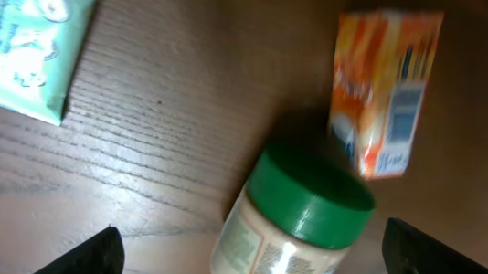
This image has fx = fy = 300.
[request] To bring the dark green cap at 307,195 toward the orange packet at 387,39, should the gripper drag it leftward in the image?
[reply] no
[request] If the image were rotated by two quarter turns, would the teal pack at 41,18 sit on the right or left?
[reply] right
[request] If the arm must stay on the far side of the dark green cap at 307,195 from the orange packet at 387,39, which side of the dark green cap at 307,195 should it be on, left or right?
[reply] left
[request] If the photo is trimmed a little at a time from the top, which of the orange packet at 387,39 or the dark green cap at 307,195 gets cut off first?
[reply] the orange packet
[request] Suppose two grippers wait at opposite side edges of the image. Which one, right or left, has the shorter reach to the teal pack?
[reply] left
